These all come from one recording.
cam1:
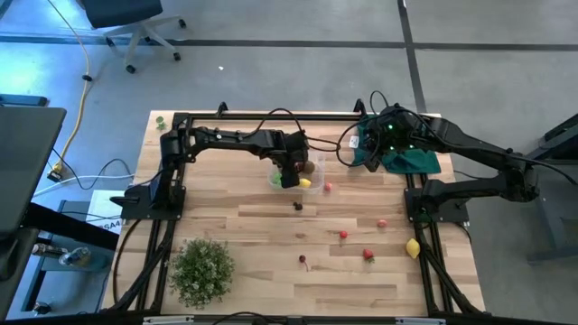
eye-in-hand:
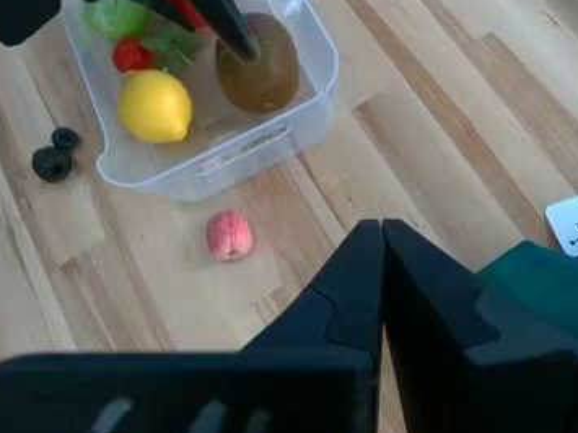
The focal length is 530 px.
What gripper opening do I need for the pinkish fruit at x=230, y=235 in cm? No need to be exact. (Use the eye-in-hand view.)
3 cm
